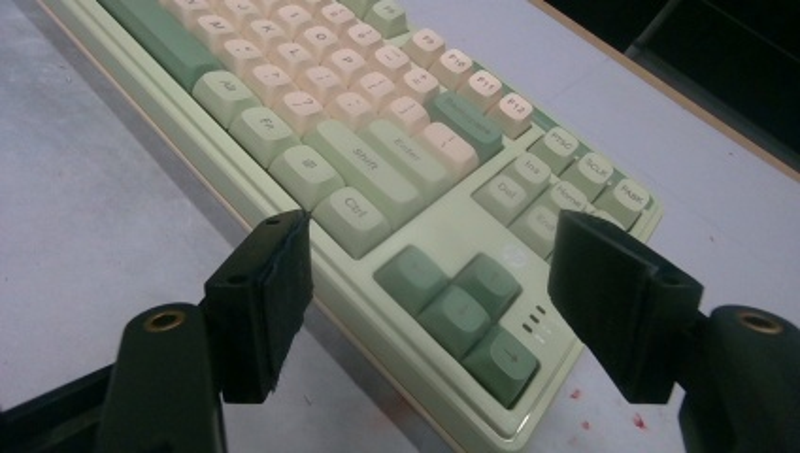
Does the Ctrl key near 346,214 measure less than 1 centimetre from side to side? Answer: No.
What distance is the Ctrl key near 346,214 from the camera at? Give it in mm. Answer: 136 millimetres.
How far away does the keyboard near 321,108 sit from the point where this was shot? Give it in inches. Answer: 6.4 inches.
